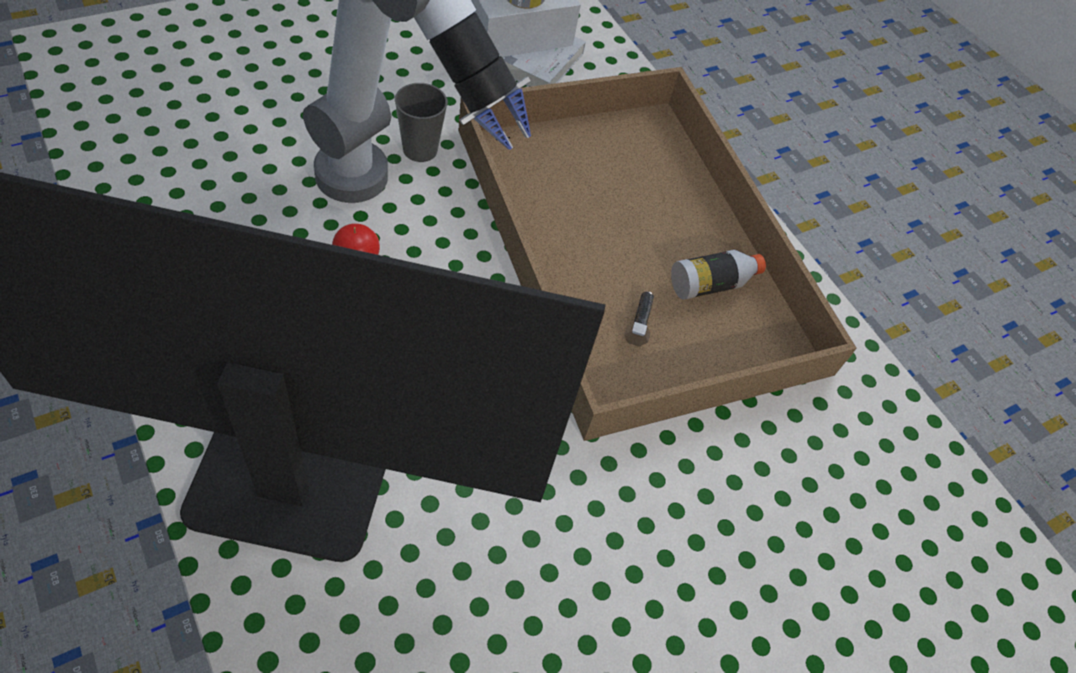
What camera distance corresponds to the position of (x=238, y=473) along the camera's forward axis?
1.045 metres

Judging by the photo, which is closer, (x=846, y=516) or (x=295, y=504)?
(x=295, y=504)

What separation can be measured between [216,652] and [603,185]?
884 millimetres

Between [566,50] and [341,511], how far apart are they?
36.76 inches

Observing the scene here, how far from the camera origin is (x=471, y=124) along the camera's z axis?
53.11 inches

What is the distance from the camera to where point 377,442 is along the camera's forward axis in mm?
914

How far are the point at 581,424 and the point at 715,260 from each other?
335 mm

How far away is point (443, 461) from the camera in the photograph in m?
0.923

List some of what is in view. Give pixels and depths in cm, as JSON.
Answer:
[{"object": "bolt", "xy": [640, 325], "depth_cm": 121.7}, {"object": "box", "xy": [529, 25], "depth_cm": 147.6}]

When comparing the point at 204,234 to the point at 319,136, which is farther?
the point at 319,136

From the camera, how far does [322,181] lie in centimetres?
129.4

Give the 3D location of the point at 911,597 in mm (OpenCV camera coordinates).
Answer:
(472, 329, 1078)

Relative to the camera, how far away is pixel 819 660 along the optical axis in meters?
1.019

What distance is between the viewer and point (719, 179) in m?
1.428

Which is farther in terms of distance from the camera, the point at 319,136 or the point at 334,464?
the point at 319,136

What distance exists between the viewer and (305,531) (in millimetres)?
1016

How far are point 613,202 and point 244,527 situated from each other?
0.747 m

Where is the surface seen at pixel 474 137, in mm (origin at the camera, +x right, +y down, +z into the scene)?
(-100, -313, 1346)
